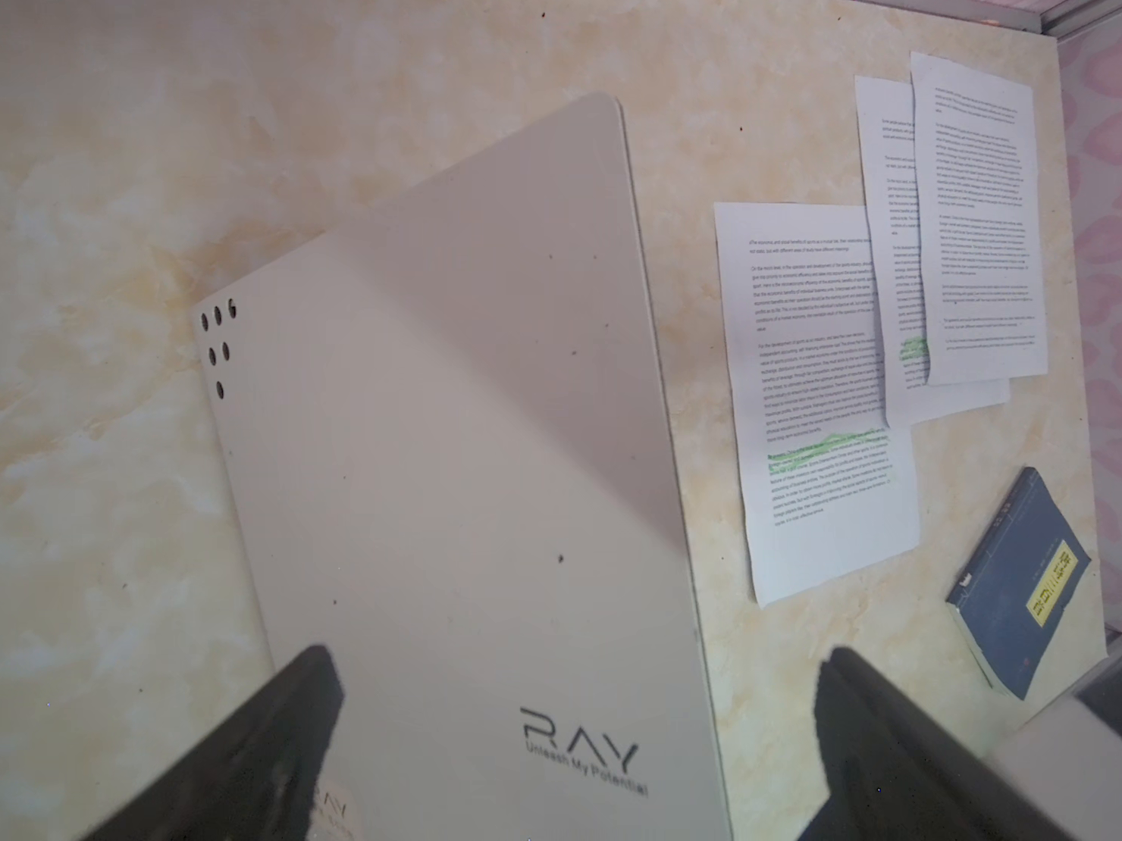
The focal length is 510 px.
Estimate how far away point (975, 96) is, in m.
0.52
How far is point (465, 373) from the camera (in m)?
0.14
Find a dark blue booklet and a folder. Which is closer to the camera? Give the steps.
Dark blue booklet: at (1023, 576), depth ≈ 53.3 cm
Folder: at (455, 444), depth ≈ 14.7 cm
Depths: 14.7 < 53.3
Closer: folder
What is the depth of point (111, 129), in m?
0.24
